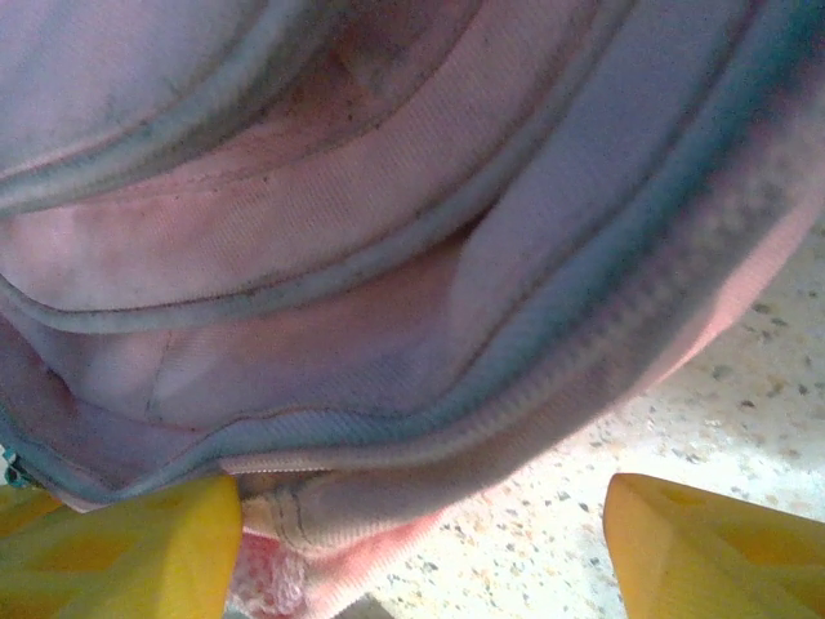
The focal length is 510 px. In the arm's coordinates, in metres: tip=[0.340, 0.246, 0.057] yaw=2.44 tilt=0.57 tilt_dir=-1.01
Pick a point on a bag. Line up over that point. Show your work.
Bag: at (337, 254)
Spot straight below the gripper: (421, 502)
Offset right in the image: about -0.023 m
Offset up in the image: about 0.042 m
Image right, in the arm's axes = (cos(yaw), sin(yaw)) = (cos(2.44), sin(2.44)) = (-0.764, 0.645)
Image up, in the arm's axes = (-sin(yaw), cos(yaw)) = (-0.645, -0.764)
Move = offset right * image right + offset up * image up = -0.023 * (-0.764, 0.645) + 0.042 * (-0.645, -0.764) = (-0.010, -0.047) m
New position = tip + move = (0.340, 0.246) + (-0.010, -0.047) = (0.330, 0.199) m
Length of the move = sqrt((-0.010)^2 + (-0.047)^2) = 0.048 m
Lined up before the move (within 0.02 m)? 0.048 >= 0.02, so no
